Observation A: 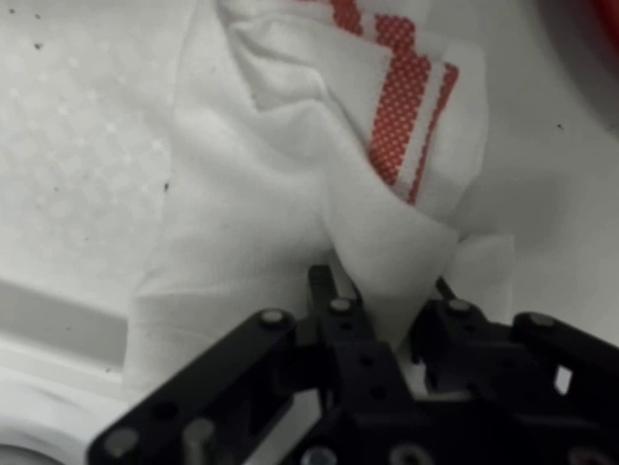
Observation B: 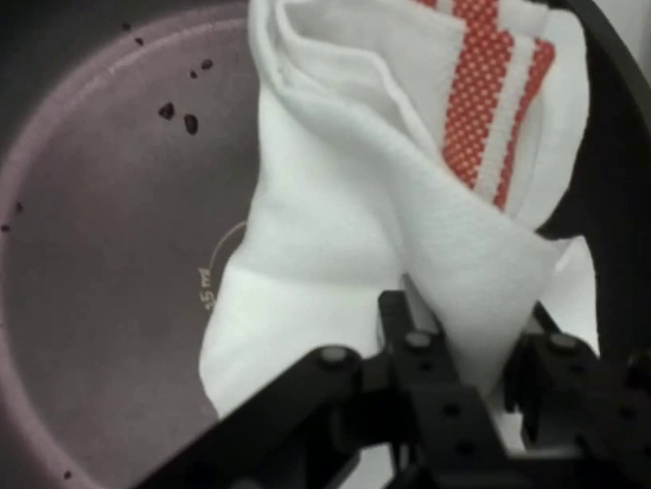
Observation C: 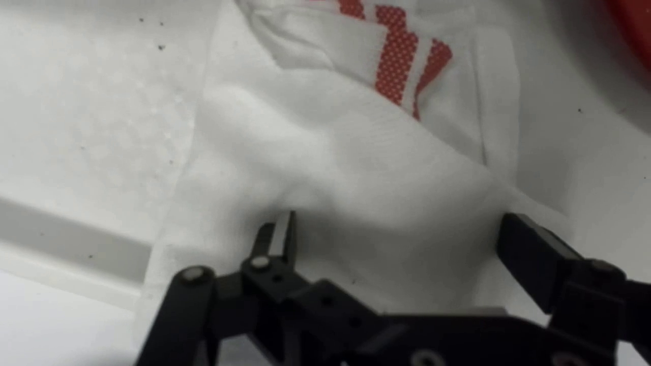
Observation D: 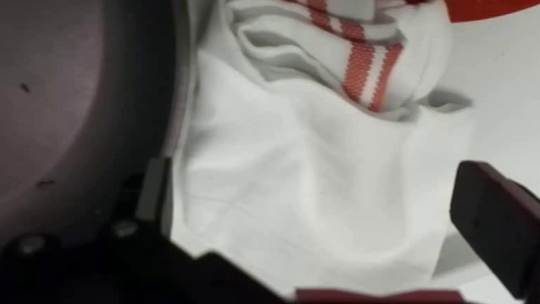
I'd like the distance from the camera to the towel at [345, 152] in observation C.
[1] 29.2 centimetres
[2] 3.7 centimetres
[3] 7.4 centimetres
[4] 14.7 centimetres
4
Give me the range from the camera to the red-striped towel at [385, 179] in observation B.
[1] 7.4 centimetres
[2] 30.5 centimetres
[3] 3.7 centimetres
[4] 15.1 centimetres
4
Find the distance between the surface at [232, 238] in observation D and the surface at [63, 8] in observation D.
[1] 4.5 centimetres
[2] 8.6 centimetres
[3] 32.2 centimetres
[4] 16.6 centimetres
4
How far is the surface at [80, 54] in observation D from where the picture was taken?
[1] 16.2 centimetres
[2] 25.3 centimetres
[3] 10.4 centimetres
2
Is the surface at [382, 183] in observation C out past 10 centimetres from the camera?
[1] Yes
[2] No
1
